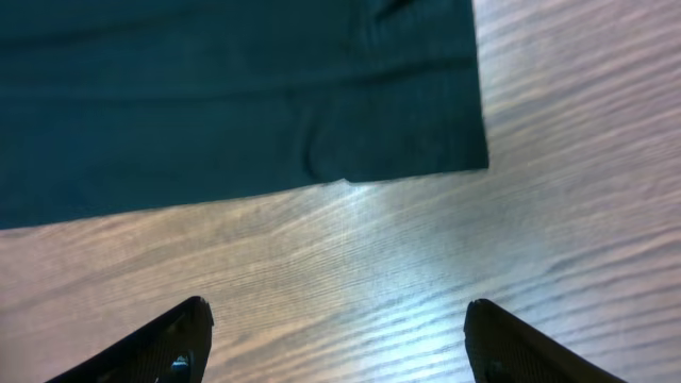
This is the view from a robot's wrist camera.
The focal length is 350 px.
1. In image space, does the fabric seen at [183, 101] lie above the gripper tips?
Yes.
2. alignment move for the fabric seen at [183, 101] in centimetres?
Left by 11.0 cm; up by 2.7 cm.
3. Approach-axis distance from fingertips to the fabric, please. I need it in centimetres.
17.5 cm.
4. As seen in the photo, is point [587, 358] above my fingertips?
No.
